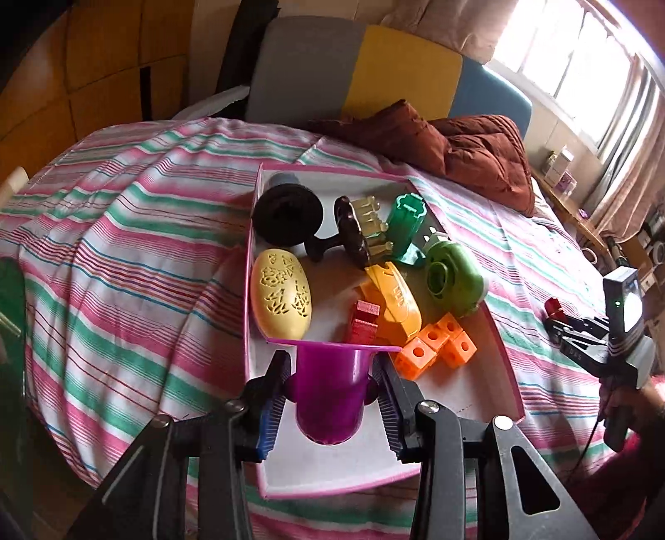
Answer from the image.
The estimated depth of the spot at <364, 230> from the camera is 7 inches.
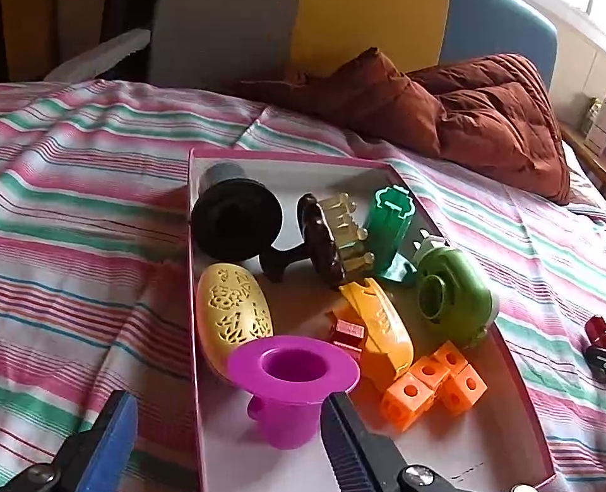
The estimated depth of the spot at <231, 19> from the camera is 35 inches.
